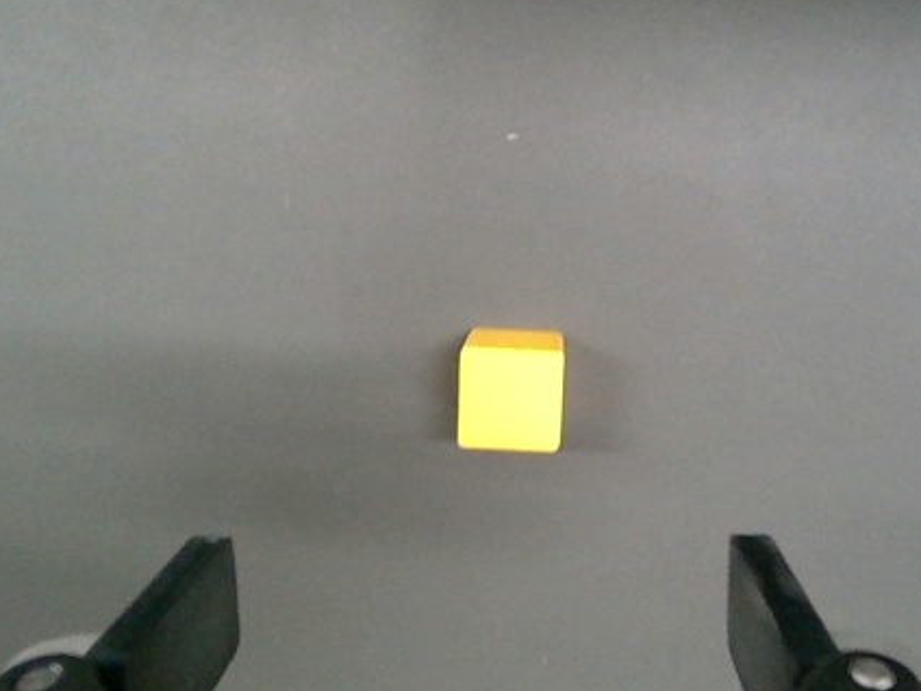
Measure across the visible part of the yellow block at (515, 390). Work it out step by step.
True size ≈ 4.9 cm
Edges: (458, 388), (560, 392)
Apparent size = √((560 − 458)² + (392 − 388)²) = 102 px
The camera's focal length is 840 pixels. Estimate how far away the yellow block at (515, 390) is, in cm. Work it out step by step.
Distance from the camera = focal length × true size ÷ apparent size = 840 × 4.9 ÷ 102 = 40.4 cm
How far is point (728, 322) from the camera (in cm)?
44.8
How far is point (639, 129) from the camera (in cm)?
43.7
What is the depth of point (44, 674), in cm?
10.6
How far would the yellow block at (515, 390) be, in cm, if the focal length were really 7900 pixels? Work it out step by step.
Distance from the camera = focal length × true size ÷ apparent size = 7900 × 4.9 ÷ 102 = 379.5 cm
